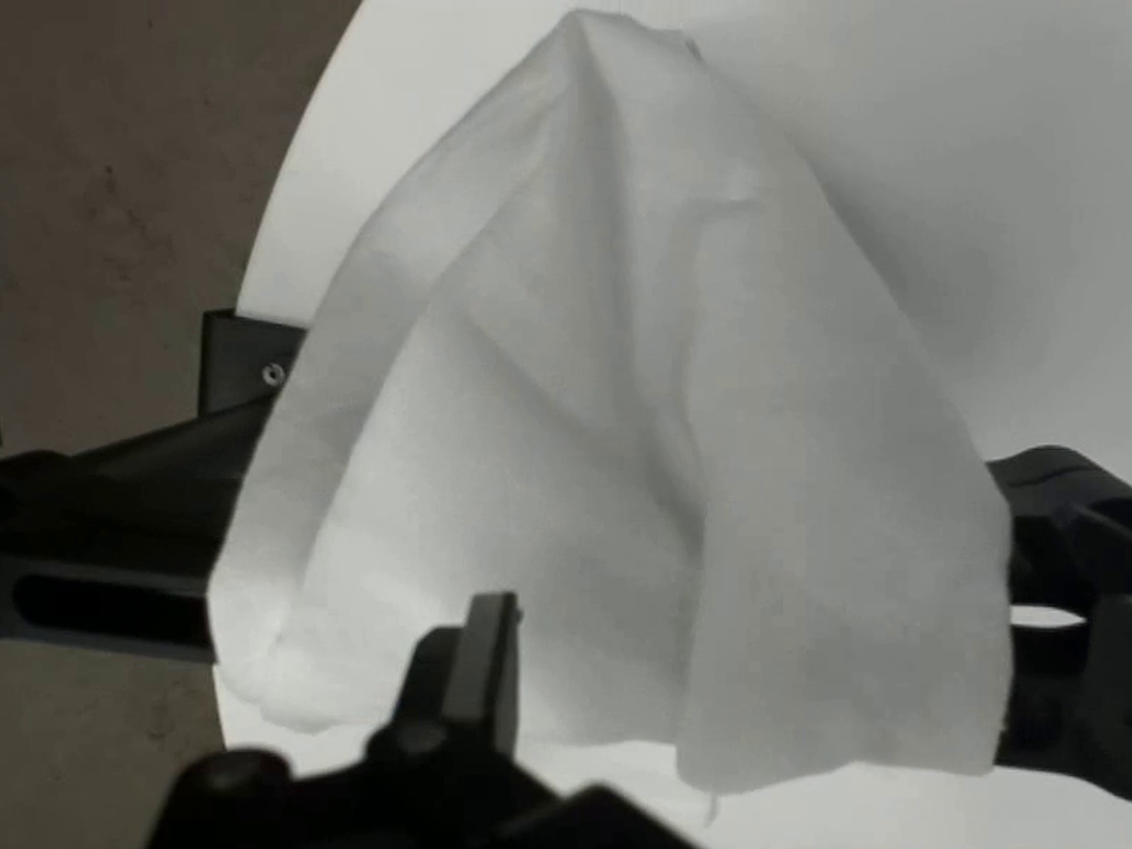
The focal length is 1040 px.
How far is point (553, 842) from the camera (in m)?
0.09
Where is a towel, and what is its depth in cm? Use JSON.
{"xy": [603, 429], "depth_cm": 19.7}
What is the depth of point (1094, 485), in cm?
19.6
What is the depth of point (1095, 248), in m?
0.38
